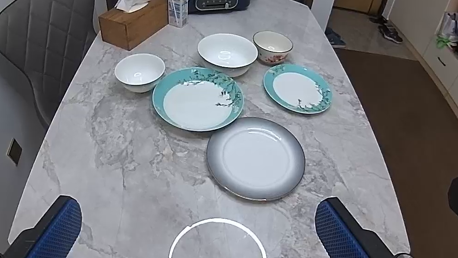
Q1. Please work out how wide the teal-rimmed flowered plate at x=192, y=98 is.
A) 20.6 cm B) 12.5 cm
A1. A)

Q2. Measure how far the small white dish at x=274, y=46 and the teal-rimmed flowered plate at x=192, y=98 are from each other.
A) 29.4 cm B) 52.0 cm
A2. A)

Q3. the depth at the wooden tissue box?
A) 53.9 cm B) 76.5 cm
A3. B)

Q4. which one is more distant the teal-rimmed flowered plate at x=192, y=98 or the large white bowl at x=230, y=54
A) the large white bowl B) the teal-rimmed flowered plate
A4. A)

